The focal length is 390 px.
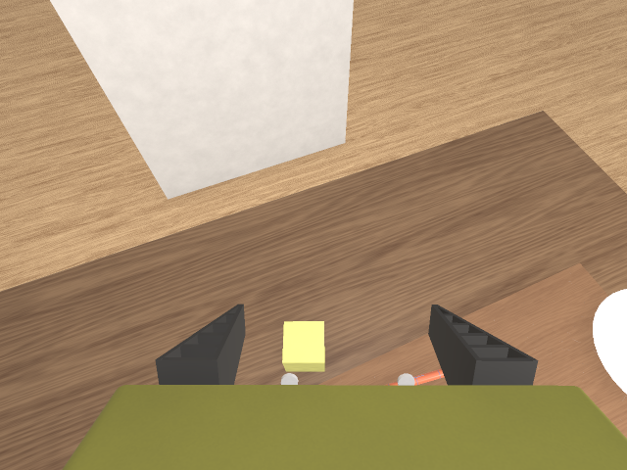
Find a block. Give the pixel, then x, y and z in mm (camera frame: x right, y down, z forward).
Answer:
(304, 346), at (-10, 123, 435)

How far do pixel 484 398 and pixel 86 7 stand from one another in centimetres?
126.2

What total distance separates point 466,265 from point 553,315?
116 mm

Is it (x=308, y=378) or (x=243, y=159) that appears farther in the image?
(x=243, y=159)

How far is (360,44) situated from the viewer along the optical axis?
2.193 meters

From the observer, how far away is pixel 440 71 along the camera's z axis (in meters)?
2.058

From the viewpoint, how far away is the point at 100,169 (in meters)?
1.784

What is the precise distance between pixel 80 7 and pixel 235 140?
2.157ft

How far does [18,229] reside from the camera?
1633 mm

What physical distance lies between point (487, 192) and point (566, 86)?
72.60 inches

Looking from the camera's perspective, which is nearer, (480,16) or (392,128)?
(392,128)

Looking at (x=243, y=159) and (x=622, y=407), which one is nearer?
(x=622, y=407)

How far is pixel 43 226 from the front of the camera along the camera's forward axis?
1637mm

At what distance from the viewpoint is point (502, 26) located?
2239 mm

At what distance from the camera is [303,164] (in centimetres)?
176.6

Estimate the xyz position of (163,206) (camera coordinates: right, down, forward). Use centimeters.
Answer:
(-63.7, -12.2, 167.3)

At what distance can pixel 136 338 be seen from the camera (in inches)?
19.36

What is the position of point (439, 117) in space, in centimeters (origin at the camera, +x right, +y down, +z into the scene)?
(60.4, -56.6, 189.4)
